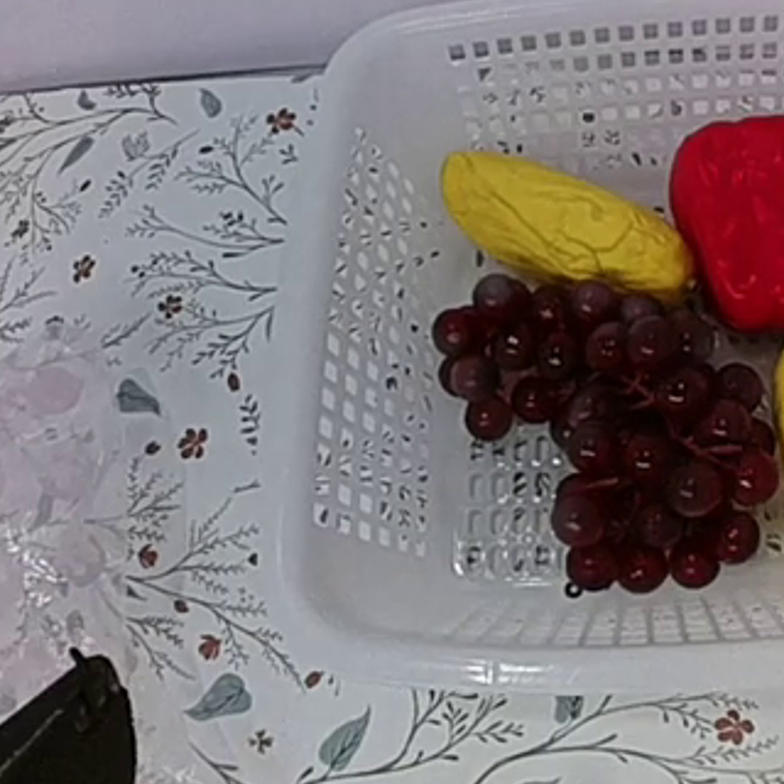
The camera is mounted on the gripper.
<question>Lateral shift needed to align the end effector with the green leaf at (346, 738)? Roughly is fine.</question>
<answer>5 centimeters to the left, more or less.</answer>
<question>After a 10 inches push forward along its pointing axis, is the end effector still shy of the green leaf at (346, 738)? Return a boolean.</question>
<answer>false</answer>
